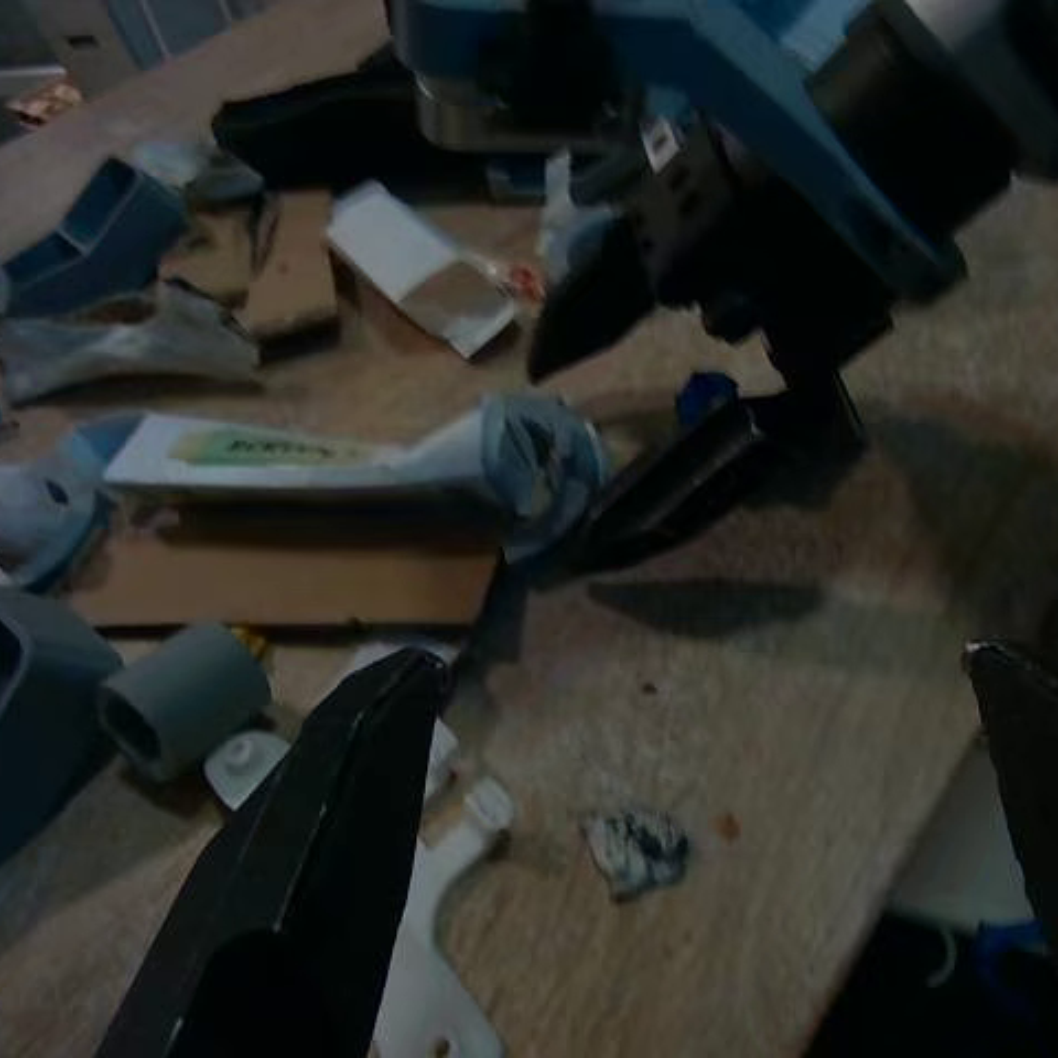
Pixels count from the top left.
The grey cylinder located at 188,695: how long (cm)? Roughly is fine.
4
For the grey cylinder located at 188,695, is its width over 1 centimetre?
yes
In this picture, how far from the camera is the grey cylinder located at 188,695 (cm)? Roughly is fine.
21
